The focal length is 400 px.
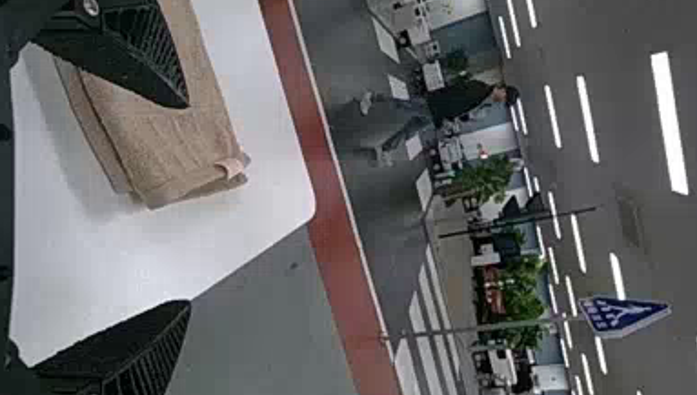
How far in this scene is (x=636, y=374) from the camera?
6.364m

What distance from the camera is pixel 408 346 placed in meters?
4.093

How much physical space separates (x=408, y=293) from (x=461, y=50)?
1197.3 cm

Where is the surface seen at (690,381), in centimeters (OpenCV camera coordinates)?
(378.4, 203.5, 436.2)

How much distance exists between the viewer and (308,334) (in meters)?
2.265

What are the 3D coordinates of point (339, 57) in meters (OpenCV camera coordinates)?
(-0.098, -1.492, 4.216)

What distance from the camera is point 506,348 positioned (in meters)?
7.183

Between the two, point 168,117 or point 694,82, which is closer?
point 168,117

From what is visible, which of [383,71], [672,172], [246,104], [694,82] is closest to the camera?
[246,104]

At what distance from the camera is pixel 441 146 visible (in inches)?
381.21

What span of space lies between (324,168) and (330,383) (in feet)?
5.190

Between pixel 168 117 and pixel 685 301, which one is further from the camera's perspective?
pixel 685 301

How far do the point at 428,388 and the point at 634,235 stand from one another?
3.189 meters

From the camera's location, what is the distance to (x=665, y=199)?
155.47 inches

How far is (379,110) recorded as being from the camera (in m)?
5.463

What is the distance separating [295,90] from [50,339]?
2.855 meters

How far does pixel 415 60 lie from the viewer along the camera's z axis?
11.326 m

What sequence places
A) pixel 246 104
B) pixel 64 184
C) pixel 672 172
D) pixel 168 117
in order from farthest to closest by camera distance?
pixel 672 172, pixel 246 104, pixel 168 117, pixel 64 184

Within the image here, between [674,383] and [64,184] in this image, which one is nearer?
[64,184]

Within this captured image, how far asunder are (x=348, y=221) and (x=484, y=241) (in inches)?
440.62

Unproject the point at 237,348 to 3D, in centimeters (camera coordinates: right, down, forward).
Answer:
(-47.3, 64.3, 166.5)

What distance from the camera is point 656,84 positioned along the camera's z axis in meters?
3.488

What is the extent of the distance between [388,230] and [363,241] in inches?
37.95
